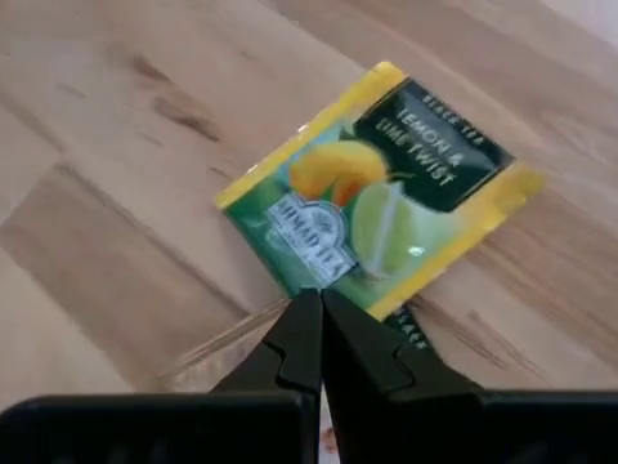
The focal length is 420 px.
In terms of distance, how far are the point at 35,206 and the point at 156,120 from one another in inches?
2.28

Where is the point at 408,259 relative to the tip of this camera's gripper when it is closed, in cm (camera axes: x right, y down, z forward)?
(2.5, -1.1, 1.5)

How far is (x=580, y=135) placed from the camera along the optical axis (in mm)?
133

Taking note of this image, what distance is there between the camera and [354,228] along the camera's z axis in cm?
12.9

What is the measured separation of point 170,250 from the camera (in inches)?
5.67

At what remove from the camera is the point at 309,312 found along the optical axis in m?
0.088

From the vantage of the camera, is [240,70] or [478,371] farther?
[240,70]

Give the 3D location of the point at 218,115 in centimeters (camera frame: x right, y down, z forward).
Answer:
(-3.4, -4.3, 15.2)

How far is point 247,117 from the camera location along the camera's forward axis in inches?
5.90

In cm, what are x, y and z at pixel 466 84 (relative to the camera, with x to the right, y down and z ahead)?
(5.2, -4.9, 14.1)

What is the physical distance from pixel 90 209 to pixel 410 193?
114 millimetres

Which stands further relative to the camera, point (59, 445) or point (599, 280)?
point (599, 280)

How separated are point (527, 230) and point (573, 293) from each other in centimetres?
2.2

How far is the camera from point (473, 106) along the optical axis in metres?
0.140

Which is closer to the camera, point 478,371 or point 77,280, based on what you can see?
point 478,371

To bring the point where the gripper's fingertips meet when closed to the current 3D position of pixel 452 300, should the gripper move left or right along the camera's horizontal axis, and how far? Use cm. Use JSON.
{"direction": "right", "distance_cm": 3.9}

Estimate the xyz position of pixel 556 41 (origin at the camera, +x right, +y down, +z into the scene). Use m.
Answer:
(0.081, -0.062, 0.141)

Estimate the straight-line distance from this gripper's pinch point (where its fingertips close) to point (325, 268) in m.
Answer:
0.020

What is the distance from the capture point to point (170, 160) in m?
0.151

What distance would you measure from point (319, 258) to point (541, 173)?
0.073 metres

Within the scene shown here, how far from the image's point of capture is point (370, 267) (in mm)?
126

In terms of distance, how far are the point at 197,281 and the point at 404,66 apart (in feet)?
0.337

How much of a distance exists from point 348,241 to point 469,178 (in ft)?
0.133

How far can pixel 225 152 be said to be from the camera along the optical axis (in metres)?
0.149

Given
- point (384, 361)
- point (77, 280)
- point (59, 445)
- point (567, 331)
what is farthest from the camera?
point (77, 280)

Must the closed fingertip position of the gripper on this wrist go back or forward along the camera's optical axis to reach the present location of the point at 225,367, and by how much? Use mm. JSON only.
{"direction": "forward", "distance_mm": 22}

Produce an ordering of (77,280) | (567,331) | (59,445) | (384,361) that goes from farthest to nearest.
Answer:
(77,280), (567,331), (384,361), (59,445)
